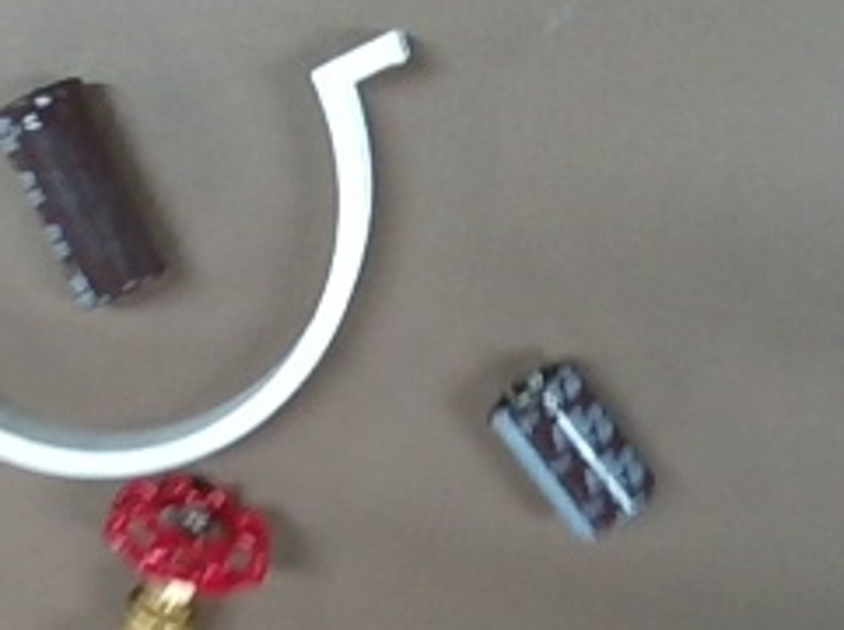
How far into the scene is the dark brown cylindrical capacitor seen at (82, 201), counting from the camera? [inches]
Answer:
15.3 in.
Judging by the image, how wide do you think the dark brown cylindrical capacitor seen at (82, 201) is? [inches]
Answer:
1.1 in.
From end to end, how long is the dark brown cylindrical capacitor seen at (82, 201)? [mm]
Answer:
63 mm.
